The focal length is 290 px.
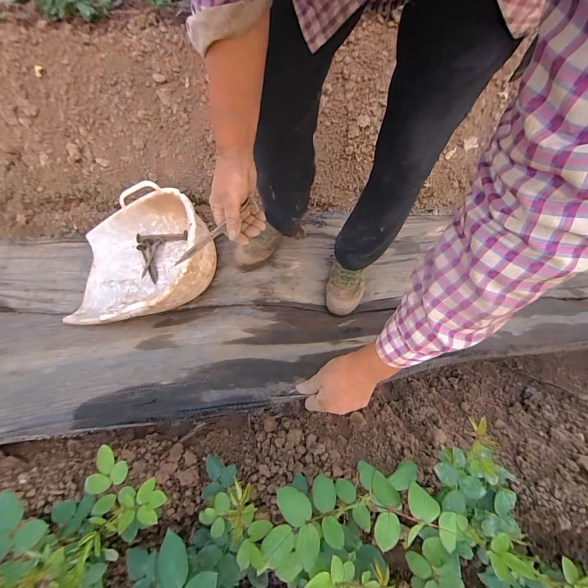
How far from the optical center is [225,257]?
0.887m

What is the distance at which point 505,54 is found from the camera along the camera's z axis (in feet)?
1.196

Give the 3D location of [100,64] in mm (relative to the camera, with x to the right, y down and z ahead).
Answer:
(-544, -646, 813)

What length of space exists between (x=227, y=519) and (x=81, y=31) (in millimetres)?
1228

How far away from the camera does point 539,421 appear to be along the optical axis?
0.539 meters

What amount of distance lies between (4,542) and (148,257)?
28.59 inches

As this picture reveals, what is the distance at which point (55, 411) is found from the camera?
0.473 meters

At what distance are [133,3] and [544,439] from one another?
1.550 meters

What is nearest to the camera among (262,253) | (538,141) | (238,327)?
(538,141)

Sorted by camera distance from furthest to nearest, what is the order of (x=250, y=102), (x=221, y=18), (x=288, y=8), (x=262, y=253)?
1. (x=262, y=253)
2. (x=288, y=8)
3. (x=250, y=102)
4. (x=221, y=18)

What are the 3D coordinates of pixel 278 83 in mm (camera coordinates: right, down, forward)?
(-28, -366, 503)

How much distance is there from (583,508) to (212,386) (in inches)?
22.21

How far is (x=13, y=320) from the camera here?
31.17 inches

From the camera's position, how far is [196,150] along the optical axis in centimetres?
89.1

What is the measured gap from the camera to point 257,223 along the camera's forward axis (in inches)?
18.02

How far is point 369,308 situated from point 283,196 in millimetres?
393

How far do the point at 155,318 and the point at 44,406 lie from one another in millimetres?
302

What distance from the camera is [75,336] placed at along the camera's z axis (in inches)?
27.49

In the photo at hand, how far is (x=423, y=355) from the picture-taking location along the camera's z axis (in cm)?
28.1

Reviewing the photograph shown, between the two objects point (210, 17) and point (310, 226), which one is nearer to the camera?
point (210, 17)

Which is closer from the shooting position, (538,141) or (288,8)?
(538,141)

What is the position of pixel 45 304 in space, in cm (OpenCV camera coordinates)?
(-70.6, 2.9, 81.9)

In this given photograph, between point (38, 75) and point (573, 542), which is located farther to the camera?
point (38, 75)
